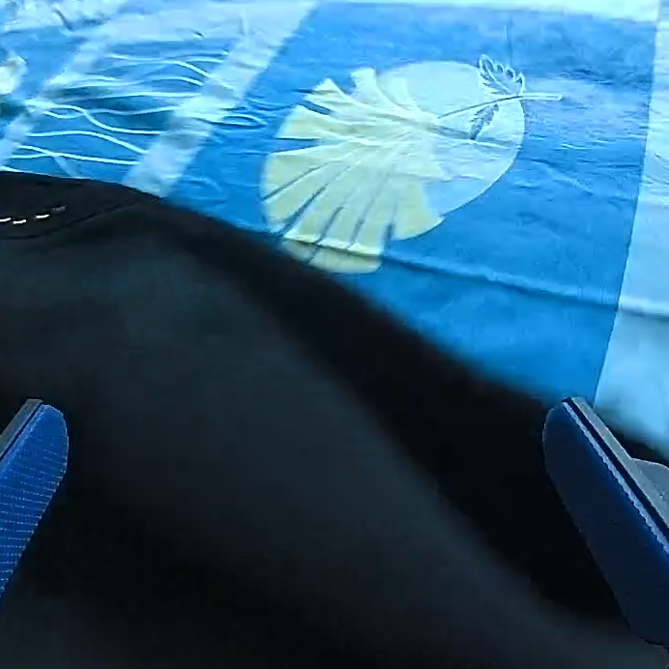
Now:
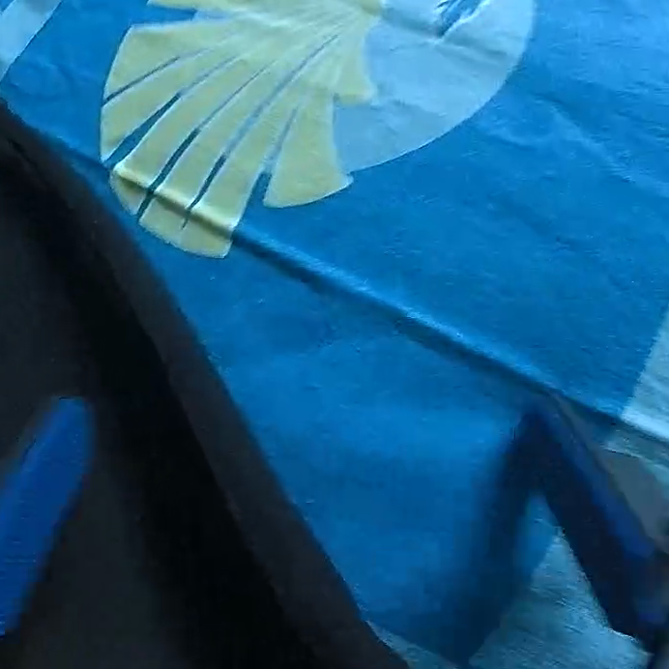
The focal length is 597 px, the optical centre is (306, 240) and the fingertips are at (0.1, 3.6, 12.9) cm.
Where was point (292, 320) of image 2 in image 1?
[428, 294]
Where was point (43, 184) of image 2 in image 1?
[241, 247]
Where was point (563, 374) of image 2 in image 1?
[581, 290]
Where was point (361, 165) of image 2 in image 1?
[445, 211]
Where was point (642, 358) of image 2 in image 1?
[621, 274]
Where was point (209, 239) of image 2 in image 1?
[364, 262]
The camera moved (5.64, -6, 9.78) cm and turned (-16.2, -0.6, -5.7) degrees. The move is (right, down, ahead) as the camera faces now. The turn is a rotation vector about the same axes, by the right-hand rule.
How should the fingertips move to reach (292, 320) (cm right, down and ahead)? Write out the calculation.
Match in image 1: (428, 294)
Lens distortion: small
Corrected for the turn = (428, 294) rotated by (16.2, 0.6, 5.7) degrees = (438, 136)
Disparity in y = 136 - 320 = -184 px
Pixels from centre = 136 - 240 = -104 px
Depth = (focal length * move down - pixels from centre * move ahead) / disparity = (597 * (-6) - (-104) * 9.78) / (-184) = (-3582 - (-1017.12)) / (-184) = -2564.88 / (-184) = 13.9 cm
Right of the camera = (x - centre x) * depth / focal length = (292 - 306) * 13.9 / 597 = -0.3 cm
Down from the camera = (y - centre y) * depth / focal length = (320 - 240) * 13.9 / 597 = 1.9 cm
From the fingertips = (right, down, depth) - fingertips = (-0.3, 1.9, 13.9) - (0.1, 3.6, 12.9) = (-0.4, -1.7, 1.0) cm
Between the fingers? maybe
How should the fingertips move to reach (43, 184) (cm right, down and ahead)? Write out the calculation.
Match in image 1: (241, 247)
Lens distortion: too large to triangulate
Depth: about 16.0 cm
Right of the camera: about -7.6 cm
Down from the camera: about -1.6 cm
From the fingertips = (right, down, depth) - fingertips = (-7.6, -1.6, 16.0) - (0.1, 3.6, 12.9) = (-7.7, -5.2, 3.1) cm
Between the fingers? no
